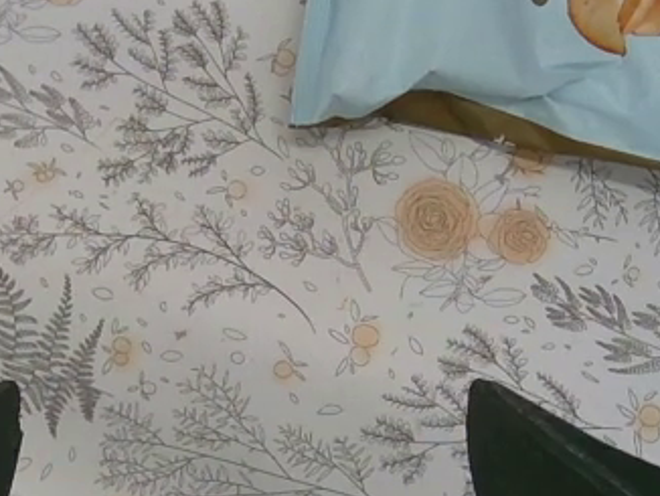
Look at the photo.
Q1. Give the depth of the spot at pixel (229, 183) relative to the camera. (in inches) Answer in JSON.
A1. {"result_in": 15.3}

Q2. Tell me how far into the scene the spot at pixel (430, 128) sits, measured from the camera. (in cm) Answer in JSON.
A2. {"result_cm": 39.7}

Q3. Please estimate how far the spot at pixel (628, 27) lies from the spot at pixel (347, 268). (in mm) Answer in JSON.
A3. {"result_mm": 167}

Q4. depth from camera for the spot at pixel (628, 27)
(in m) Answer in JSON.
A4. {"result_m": 0.379}

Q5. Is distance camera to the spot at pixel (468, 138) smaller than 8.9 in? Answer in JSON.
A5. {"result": false}

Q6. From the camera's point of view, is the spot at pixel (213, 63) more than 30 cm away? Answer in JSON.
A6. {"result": true}

